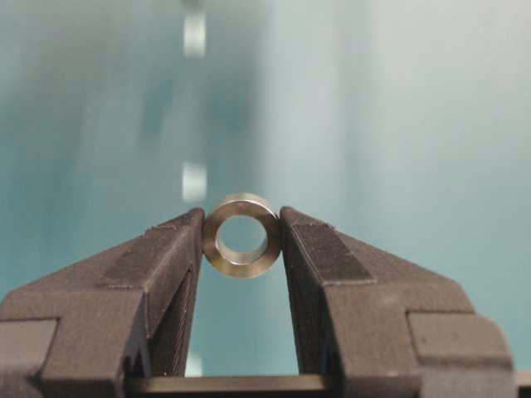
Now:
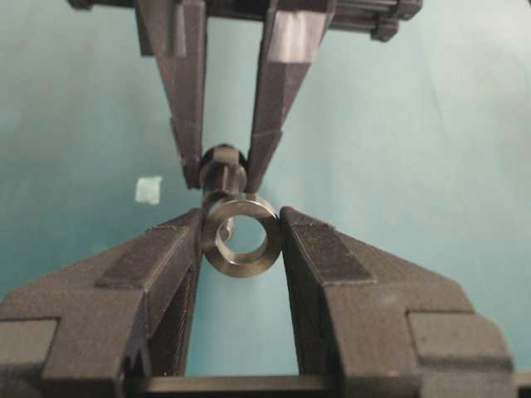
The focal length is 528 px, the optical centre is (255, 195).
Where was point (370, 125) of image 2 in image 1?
out of view
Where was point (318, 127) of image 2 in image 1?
out of view
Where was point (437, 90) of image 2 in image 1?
out of view
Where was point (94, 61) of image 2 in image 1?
out of view
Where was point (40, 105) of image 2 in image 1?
out of view
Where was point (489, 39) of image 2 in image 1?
out of view
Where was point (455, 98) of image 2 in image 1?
out of view
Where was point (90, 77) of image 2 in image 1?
out of view
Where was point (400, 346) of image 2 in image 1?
on the gripper
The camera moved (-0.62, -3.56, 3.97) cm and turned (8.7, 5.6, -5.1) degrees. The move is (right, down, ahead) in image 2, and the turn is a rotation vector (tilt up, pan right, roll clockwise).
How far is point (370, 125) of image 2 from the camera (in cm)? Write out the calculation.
In image 1: out of view, so can't triangulate
Estimated depth ≈ 31.8 cm
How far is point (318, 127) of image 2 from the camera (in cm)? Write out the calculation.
In image 1: out of view, so can't triangulate
Estimated depth ≈ 30.8 cm
